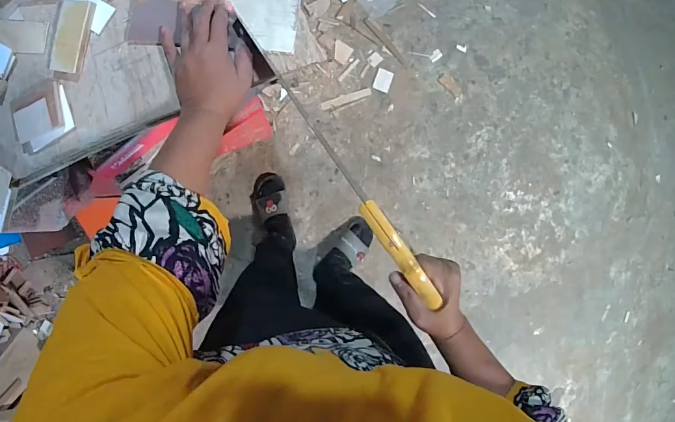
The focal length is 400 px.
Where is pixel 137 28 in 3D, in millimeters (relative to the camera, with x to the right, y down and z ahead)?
(-259, -236, 437)

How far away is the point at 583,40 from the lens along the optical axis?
45.36 inches

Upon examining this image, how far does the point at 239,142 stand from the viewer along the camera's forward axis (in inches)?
35.32

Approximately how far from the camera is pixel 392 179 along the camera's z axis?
122.3cm

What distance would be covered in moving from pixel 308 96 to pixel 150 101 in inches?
29.83

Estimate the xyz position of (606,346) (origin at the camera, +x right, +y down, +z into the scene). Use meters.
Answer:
(1.226, 0.639, 1.443)

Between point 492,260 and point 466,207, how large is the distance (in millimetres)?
224

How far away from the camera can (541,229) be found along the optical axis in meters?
1.29

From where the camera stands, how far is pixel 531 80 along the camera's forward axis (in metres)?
1.18

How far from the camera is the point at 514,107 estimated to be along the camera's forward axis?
1.20 m

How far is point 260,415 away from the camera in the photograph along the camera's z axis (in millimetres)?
223

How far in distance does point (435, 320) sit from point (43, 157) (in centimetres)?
57.1

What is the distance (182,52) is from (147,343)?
348mm

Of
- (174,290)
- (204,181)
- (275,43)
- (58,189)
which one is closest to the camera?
(174,290)

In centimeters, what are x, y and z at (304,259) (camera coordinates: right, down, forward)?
(-10.5, 15.8, 128.1)

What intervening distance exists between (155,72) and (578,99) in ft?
4.43

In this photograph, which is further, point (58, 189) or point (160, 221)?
point (58, 189)

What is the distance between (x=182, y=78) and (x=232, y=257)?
0.94 metres

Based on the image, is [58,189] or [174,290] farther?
[58,189]

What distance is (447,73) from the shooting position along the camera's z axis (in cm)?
116.4

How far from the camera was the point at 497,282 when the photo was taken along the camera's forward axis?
1.32 m

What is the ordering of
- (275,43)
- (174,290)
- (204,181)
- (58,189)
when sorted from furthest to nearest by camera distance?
1. (58,189)
2. (275,43)
3. (204,181)
4. (174,290)

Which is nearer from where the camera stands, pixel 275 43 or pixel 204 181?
pixel 204 181
